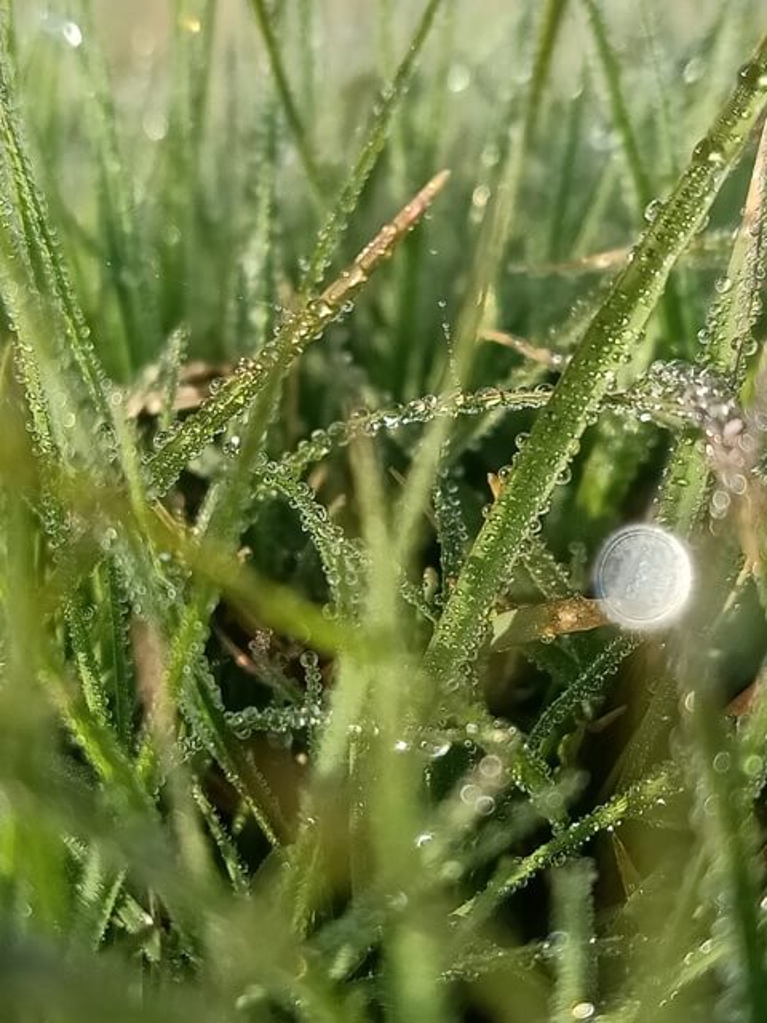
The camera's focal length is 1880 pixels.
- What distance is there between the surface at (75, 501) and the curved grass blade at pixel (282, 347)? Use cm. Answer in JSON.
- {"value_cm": 2}
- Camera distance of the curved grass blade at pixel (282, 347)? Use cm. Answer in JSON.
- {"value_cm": 13}
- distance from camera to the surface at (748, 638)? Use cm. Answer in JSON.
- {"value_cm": 14}
